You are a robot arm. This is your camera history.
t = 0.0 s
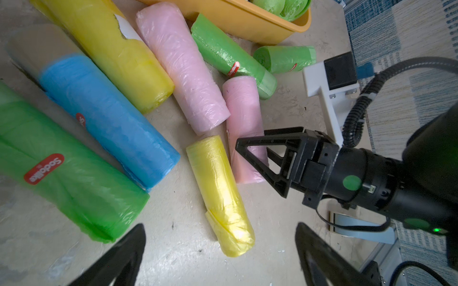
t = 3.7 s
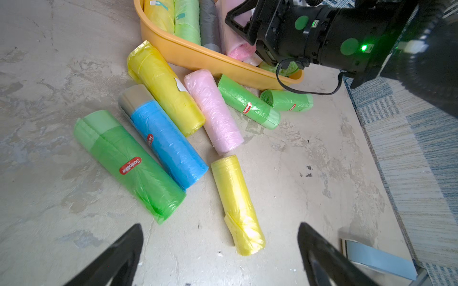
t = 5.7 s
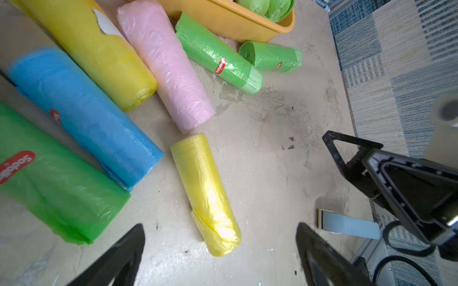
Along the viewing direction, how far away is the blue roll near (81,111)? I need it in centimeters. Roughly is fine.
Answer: 13
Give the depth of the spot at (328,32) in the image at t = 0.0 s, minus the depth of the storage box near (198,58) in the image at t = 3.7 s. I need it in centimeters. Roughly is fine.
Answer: 19
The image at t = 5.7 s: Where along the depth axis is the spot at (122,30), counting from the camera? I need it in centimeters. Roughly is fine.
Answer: 17
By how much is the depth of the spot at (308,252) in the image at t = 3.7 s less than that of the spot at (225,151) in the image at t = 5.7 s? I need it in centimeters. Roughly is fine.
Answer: 16
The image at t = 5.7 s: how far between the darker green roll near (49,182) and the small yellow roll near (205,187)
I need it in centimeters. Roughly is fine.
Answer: 12
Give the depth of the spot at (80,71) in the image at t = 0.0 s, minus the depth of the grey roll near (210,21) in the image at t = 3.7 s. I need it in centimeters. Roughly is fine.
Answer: -17
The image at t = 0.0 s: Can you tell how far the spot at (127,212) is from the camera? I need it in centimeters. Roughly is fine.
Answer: 13
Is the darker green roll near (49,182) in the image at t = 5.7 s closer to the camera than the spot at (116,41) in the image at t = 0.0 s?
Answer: Yes
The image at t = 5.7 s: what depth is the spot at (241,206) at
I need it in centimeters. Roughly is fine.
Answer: 24
